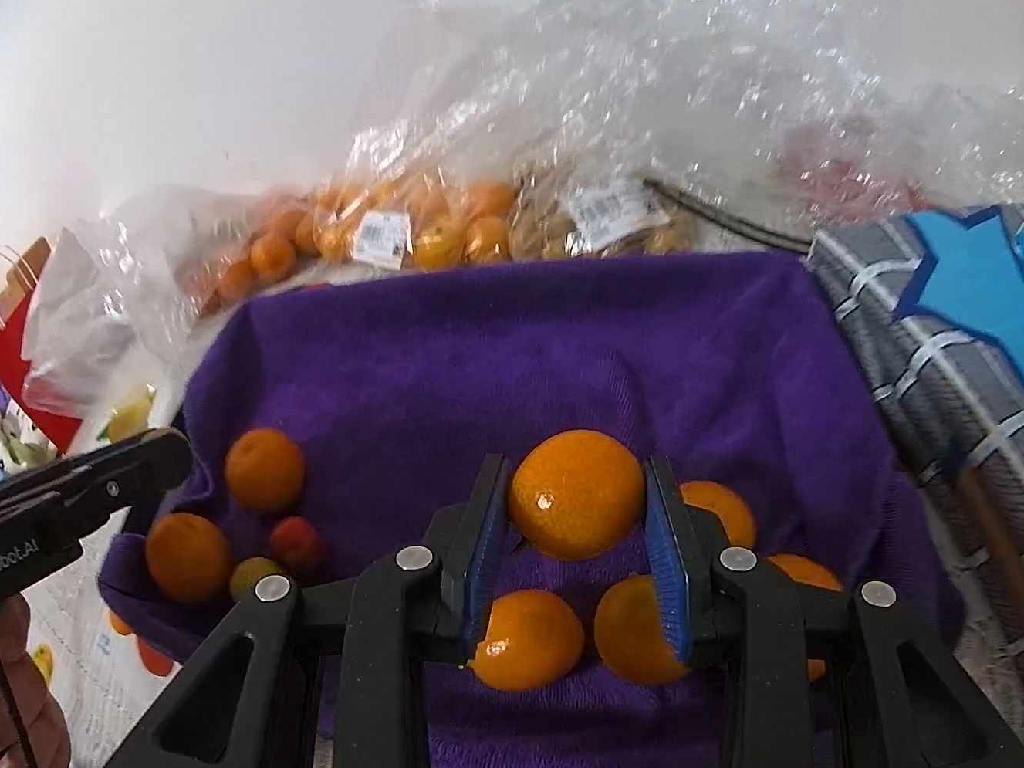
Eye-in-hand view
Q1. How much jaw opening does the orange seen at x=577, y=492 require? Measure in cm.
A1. Best guess: 3 cm.

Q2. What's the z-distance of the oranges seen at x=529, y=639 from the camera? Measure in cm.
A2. The oranges seen at x=529, y=639 sits about 11 cm away.

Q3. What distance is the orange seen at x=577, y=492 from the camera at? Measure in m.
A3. Roughly 0.10 m from the viewpoint.

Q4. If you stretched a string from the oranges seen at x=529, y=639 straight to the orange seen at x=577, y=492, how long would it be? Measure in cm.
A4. Somewhere around 5 cm.

